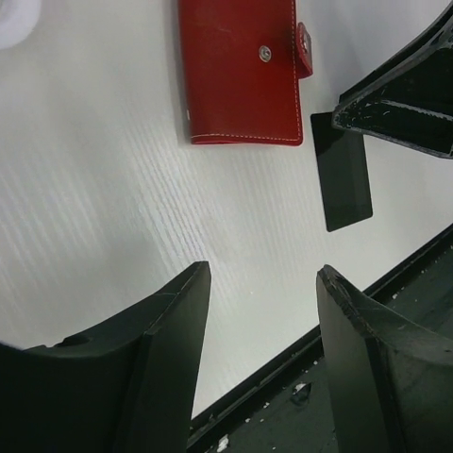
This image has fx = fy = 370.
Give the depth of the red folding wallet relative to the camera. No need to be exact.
205 millimetres

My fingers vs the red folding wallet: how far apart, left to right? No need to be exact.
Left 9 millimetres

